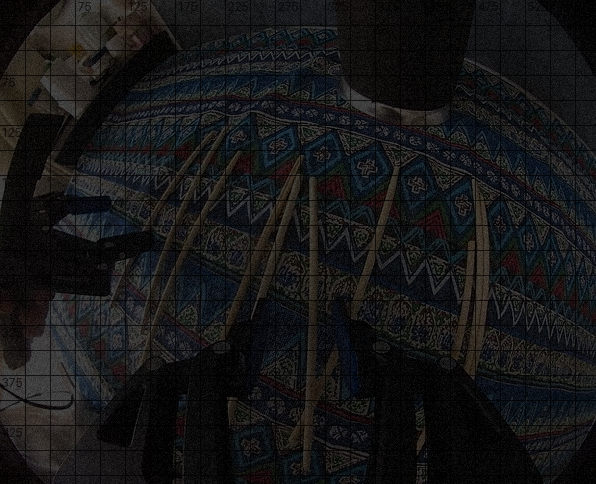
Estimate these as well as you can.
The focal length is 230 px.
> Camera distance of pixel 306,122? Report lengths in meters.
~0.171 m.
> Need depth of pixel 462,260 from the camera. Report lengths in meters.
~0.121 m.
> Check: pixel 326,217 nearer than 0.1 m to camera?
Nope.
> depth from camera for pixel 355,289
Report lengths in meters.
~0.130 m.
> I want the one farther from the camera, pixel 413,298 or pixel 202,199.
Pixel 202,199.
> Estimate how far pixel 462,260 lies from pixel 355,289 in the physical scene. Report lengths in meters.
~0.075 m.
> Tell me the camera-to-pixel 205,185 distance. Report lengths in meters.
~0.171 m.
